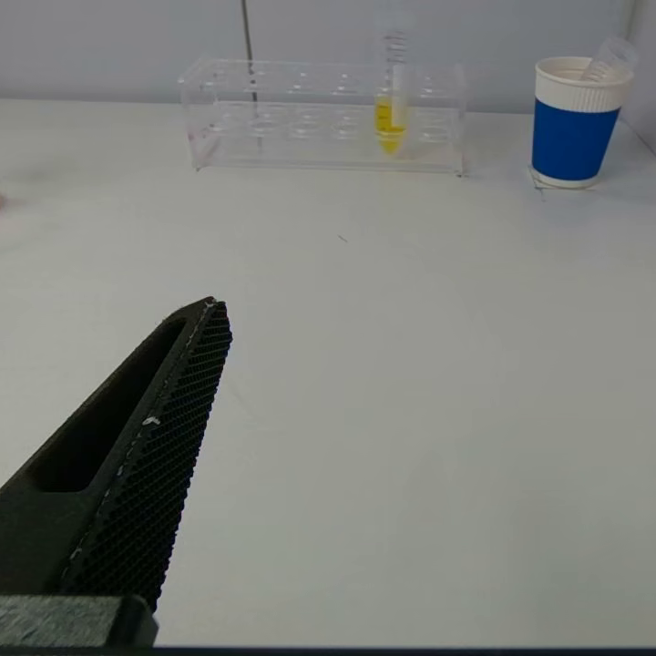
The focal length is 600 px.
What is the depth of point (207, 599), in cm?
21.9
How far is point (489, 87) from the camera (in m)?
0.666
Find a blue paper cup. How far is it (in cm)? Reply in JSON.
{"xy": [579, 103], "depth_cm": 45.7}
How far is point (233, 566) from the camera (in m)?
0.230
